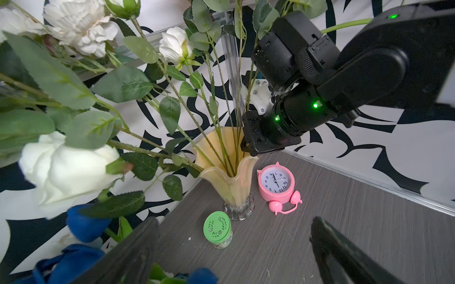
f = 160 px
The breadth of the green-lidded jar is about 67 mm.
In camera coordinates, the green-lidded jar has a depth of 382 mm.
